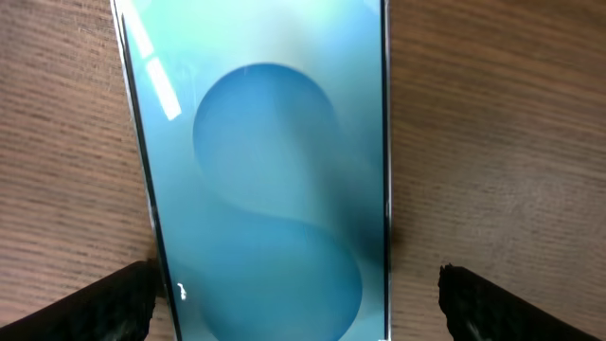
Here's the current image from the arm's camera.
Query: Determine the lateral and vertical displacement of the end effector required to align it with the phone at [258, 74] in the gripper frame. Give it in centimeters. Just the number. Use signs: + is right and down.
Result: [-1.2, -5.9]
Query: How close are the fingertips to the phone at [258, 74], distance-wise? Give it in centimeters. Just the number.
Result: 6.3
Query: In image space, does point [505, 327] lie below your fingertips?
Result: yes
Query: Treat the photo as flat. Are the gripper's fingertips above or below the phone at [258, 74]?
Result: below
